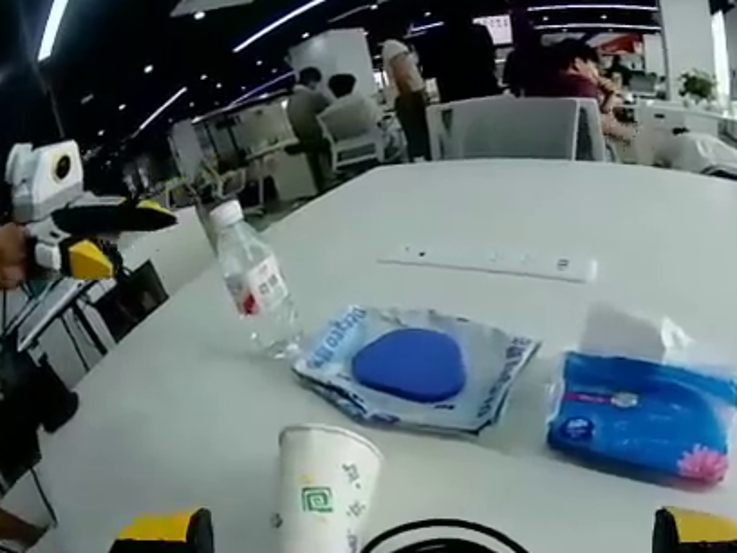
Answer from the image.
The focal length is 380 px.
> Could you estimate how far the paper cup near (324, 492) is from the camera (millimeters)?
190 millimeters.
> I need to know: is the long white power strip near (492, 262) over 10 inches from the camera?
Yes.
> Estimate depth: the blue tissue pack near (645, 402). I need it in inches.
7.7 inches.
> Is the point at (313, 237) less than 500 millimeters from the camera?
No.
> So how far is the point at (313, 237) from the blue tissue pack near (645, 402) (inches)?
26.3 inches.
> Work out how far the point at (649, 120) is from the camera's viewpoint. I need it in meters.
2.149 meters.
